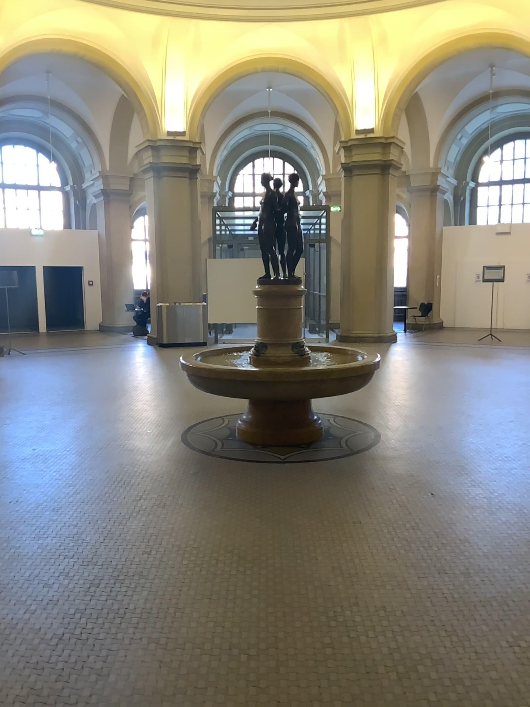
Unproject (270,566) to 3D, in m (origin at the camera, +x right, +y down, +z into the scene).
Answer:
(0.04, 1.19, 3.15)

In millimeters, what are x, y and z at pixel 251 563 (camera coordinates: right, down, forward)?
(-69, 1182, 3180)

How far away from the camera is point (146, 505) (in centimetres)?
399

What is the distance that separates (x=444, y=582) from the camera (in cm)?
297

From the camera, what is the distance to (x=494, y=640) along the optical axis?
250 cm

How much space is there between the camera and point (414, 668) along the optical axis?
7.64ft

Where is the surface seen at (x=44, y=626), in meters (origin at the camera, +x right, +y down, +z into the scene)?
(-0.98, 1.25, 2.61)

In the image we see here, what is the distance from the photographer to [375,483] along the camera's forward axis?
439cm

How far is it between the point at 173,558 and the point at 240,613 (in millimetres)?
666

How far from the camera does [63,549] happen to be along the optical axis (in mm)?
3354

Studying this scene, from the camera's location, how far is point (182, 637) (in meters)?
2.53

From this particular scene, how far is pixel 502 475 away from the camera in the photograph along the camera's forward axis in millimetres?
4473

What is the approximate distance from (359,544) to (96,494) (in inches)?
75.7

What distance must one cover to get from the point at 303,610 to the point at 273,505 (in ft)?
4.21

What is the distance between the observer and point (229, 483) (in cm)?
442
